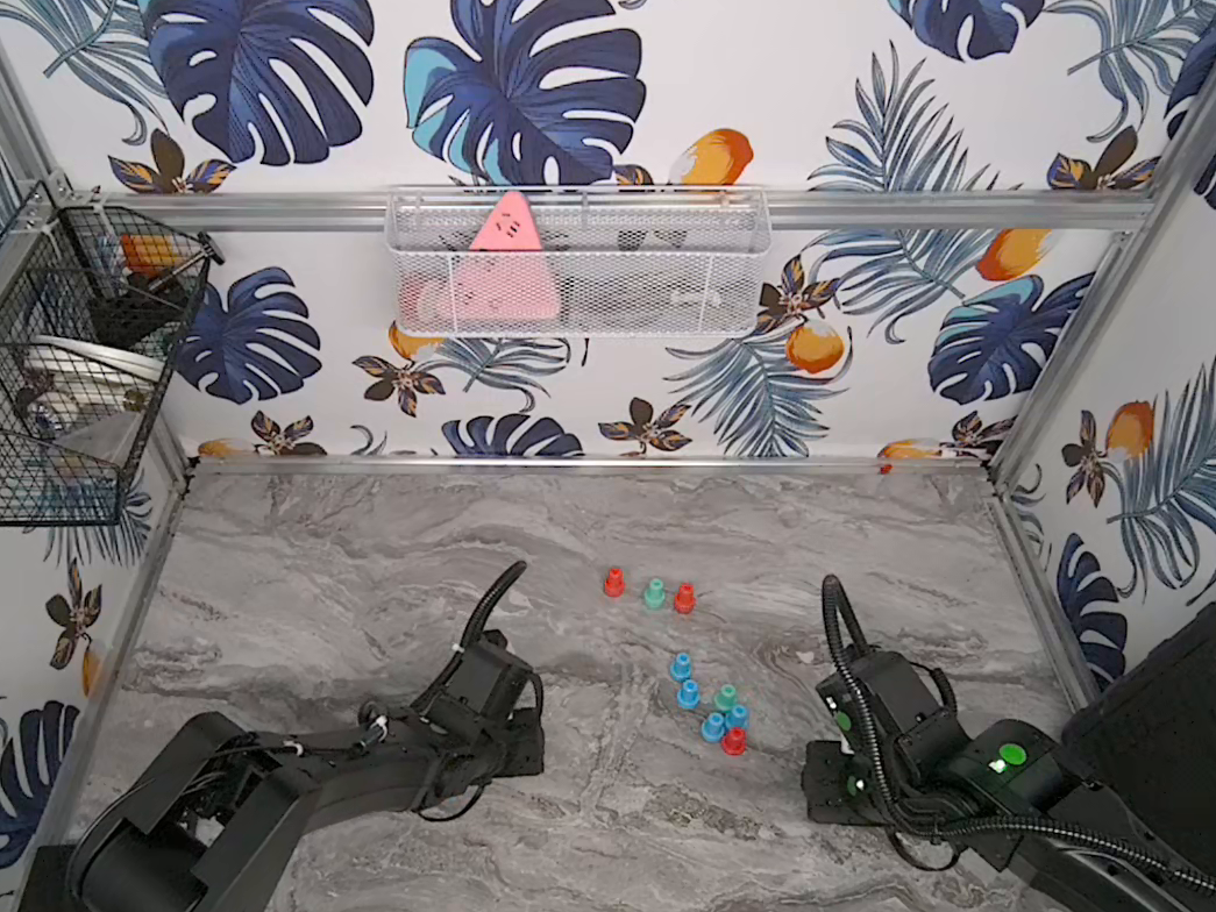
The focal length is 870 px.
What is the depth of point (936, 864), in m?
0.885
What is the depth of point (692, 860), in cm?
88.8
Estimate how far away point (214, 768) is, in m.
0.500
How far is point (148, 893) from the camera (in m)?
0.467
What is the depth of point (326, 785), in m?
0.533
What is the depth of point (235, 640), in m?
1.055
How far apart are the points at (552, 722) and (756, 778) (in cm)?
23.3
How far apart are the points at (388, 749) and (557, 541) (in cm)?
57.3
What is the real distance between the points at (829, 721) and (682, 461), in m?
0.461
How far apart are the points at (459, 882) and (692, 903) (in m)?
0.235
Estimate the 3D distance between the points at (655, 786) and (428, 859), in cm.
25.1
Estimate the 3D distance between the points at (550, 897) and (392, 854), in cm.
16.8
